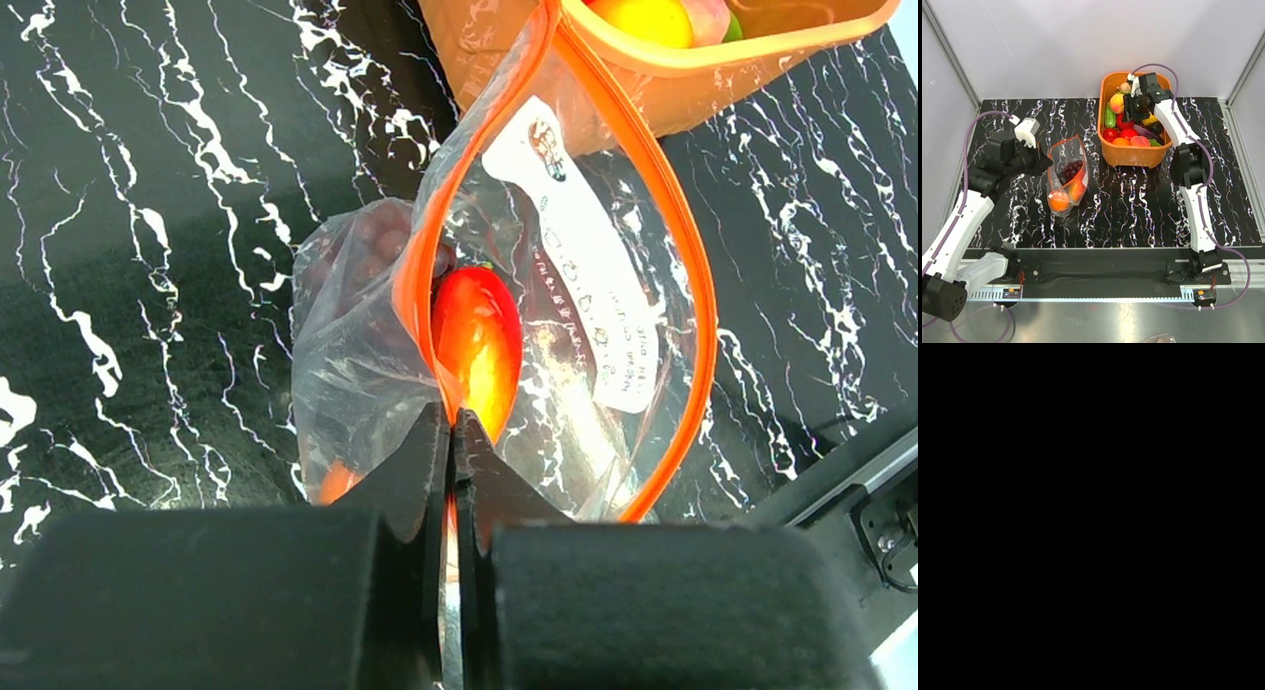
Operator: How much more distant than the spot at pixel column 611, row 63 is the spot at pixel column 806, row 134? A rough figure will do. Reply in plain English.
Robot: Taking the spot at pixel column 611, row 63 as the reference, the spot at pixel column 806, row 134 is farther away by 26 centimeters.
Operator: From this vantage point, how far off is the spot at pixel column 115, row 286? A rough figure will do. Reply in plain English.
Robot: From the viewpoint of this photo, the spot at pixel column 115, row 286 is 33 centimeters away.
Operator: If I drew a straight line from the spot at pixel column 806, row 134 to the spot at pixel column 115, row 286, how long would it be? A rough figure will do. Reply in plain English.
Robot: Measured point to point, the spot at pixel column 806, row 134 and the spot at pixel column 115, row 286 are 60 centimeters apart.
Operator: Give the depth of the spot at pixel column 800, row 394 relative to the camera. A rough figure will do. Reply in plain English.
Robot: The distance from the camera to the spot at pixel column 800, row 394 comes out to 49 centimeters.
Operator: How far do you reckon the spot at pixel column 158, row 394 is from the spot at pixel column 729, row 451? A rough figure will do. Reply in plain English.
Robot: The direct distance between the spot at pixel column 158, row 394 and the spot at pixel column 729, row 451 works out to 42 centimeters.
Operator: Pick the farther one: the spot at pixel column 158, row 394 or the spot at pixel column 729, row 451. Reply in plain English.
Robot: Of the pair the spot at pixel column 158, row 394 and the spot at pixel column 729, row 451, the one farther out is the spot at pixel column 729, row 451.
